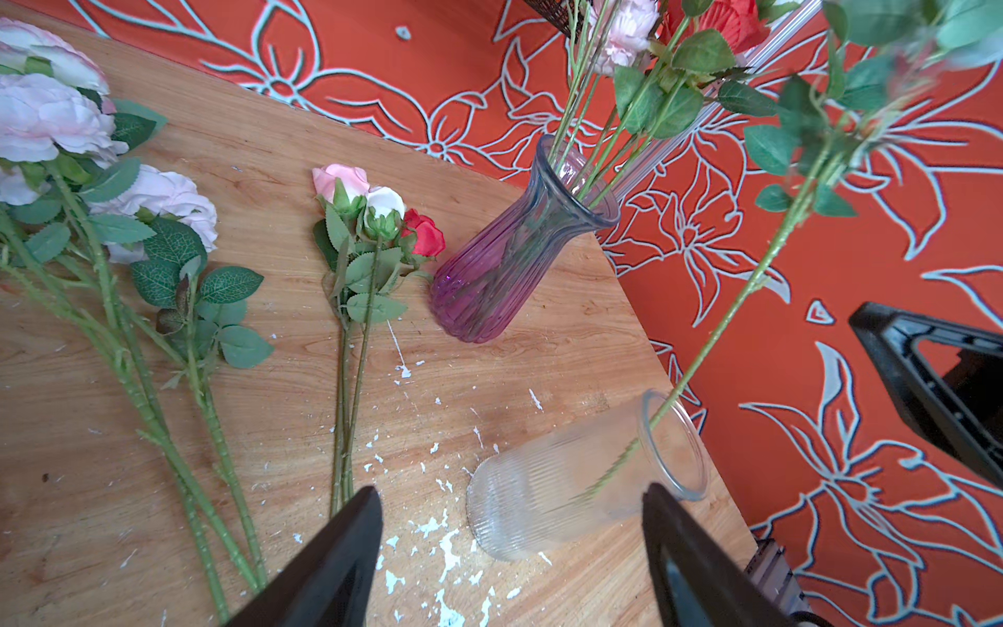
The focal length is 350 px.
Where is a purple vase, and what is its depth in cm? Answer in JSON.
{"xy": [486, 281], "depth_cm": 36.7}
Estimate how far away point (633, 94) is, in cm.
29.2
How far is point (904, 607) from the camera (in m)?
0.510
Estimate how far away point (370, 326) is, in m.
0.345
